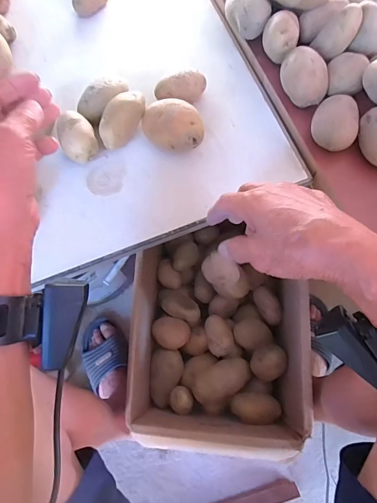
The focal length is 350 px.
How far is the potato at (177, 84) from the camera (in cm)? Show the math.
Endpoints: (157, 83), (206, 89)
True span ≈ 6.6 cm
Span in pixels = √((206 - 157)² + (89 - 83)²) = 49 px
Distance from the camera = focal length × true span / span in pixels = 350 × 6.6 / 49 = 47.1 cm
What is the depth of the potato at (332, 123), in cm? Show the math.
Endpoints: (334, 95), (334, 151)
True span ≈ 7.0 cm
Span in pixels = 151 - 95 = 56 px
Distance from the camera = focal length × true span / span in pixels = 350 × 7.0 / 56 = 43.8 cm
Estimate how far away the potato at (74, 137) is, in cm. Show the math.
Endpoints: (65, 111), (88, 161)
True span ≈ 7.3 cm
Span in pixels = √((88 - 65)² + (161 - 111)²) = 55 px
Distance from the camera = focal length × true span / span in pixels = 350 × 7.3 / 55 = 46.5 cm
